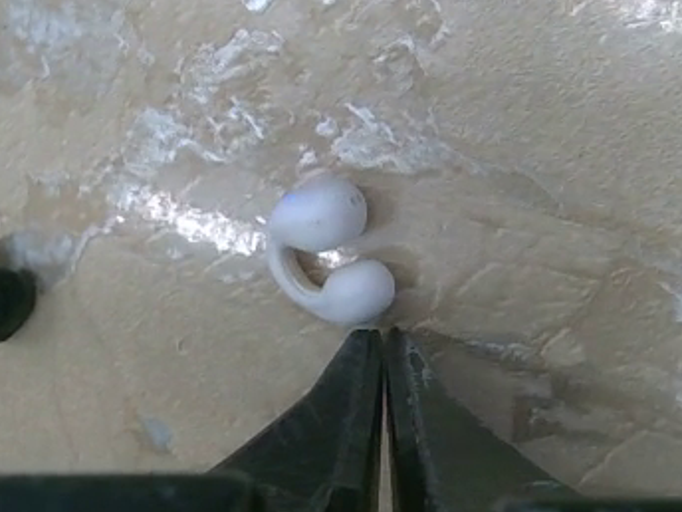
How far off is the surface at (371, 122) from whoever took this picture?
0.146 meters from the camera.
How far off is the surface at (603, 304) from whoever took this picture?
0.137 meters from the camera.
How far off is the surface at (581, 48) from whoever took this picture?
0.131 meters from the camera.
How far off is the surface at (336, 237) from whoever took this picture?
0.145 meters from the camera.
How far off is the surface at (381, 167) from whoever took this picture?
0.147 meters from the camera.
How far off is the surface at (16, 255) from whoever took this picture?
0.179 meters from the camera.
